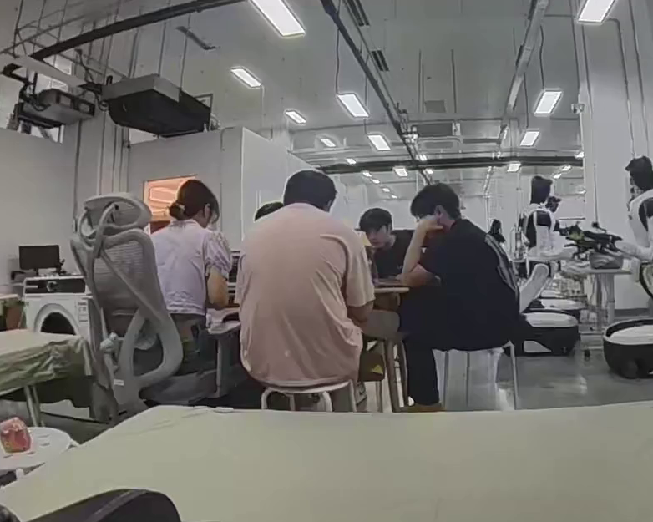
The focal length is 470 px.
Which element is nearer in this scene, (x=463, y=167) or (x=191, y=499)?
(x=191, y=499)

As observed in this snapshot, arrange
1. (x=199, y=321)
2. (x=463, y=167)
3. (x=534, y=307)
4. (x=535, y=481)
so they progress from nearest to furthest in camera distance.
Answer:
1. (x=535, y=481)
2. (x=199, y=321)
3. (x=534, y=307)
4. (x=463, y=167)

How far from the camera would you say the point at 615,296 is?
3.640 m

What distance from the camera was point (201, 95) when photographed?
7688mm

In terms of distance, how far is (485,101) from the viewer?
8065mm

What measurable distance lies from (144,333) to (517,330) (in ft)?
5.332

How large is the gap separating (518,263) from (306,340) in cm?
296.1

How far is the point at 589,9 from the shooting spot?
3.848 m

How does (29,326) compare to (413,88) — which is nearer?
(29,326)

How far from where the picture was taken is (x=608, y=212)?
525.6 cm

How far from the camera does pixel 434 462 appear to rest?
861 mm

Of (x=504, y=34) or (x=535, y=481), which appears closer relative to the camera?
(x=535, y=481)

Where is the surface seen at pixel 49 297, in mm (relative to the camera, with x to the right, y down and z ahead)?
(-1666, 199, 2584)

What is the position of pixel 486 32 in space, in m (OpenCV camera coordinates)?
(2.447, -3.799, 6.938)

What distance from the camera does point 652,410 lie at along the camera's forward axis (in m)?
0.934

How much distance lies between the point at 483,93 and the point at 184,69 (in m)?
5.252

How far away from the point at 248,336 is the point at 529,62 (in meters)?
6.931

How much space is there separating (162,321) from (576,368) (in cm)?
283.8

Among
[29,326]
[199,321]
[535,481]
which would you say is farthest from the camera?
[29,326]

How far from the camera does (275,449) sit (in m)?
0.995

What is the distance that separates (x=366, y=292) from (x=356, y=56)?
5.057 metres

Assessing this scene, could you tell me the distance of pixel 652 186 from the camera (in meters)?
2.707

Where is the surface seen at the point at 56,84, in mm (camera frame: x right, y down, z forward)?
(-4289, -2631, 6433)
